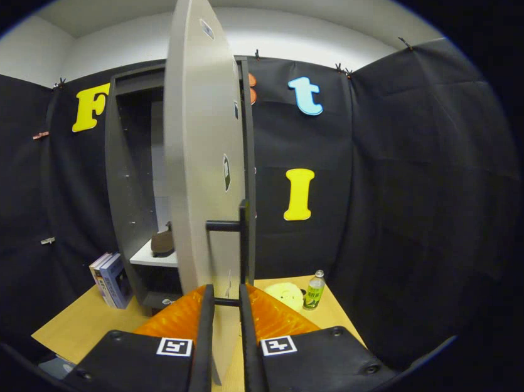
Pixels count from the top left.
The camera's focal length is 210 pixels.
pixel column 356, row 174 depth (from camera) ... 102 cm
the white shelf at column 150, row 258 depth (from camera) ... 50 cm
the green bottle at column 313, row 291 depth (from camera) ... 59 cm
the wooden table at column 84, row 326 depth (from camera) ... 38 cm
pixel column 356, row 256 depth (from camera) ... 103 cm
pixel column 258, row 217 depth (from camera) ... 99 cm
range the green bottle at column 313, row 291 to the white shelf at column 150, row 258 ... 53 cm
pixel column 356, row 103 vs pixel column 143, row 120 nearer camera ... Pixel column 143, row 120
